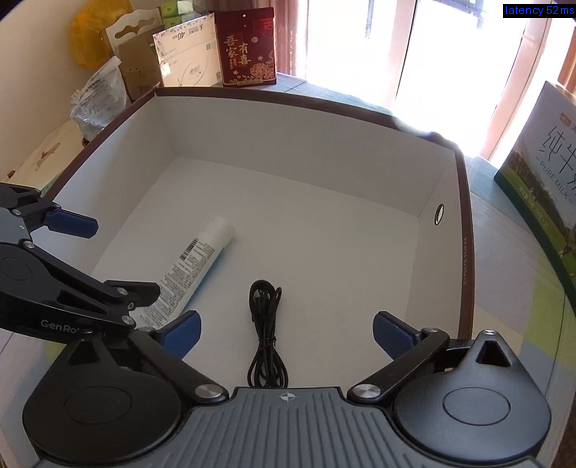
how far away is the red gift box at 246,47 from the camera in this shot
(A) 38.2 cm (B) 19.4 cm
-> A
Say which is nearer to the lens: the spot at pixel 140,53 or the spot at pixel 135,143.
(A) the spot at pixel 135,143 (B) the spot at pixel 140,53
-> A
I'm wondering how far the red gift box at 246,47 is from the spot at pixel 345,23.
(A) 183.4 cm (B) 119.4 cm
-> B
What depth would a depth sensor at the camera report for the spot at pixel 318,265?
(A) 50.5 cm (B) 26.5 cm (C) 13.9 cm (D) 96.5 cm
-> B
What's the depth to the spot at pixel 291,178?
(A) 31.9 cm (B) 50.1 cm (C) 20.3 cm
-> A
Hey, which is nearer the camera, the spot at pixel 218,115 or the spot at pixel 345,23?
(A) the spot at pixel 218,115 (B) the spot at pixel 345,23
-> A
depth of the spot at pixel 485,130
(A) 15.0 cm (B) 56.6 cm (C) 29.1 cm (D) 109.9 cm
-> D
